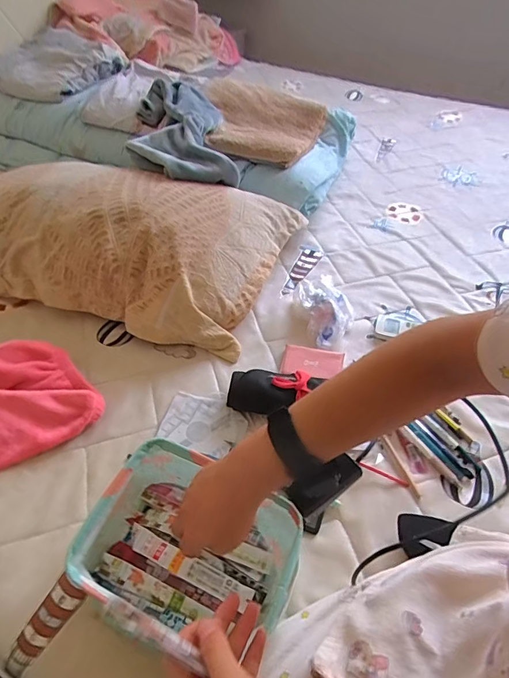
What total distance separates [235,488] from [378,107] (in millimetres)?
1565

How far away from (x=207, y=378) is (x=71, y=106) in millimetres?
841

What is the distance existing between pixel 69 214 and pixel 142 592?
1.978ft

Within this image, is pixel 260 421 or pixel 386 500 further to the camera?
pixel 260 421

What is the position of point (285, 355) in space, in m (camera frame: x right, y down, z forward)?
(0.052, 0.028, 0.707)

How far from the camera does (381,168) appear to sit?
124.0 cm

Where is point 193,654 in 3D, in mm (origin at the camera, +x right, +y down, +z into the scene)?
(-42, 216, 287)

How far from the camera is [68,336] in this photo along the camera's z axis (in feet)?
2.474

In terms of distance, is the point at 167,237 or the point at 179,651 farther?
the point at 167,237

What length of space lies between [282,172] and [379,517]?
29.26 inches

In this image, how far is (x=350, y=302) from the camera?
81.7cm

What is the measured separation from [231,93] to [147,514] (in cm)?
102.3

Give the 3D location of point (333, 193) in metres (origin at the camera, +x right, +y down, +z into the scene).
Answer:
(0.211, -0.387, 1.118)

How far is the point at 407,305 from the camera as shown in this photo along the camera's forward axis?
0.826m

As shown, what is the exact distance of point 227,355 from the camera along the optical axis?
2.356ft

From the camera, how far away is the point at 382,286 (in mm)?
869

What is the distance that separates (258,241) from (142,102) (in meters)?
0.499

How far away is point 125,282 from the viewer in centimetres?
71.4

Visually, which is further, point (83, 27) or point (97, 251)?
point (83, 27)

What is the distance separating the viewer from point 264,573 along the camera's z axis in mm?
480

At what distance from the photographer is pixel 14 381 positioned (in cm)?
63.6

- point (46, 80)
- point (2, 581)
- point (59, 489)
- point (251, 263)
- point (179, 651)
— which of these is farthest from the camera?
point (46, 80)

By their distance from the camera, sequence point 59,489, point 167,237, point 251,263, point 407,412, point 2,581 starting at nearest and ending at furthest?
point 407,412, point 2,581, point 59,489, point 167,237, point 251,263
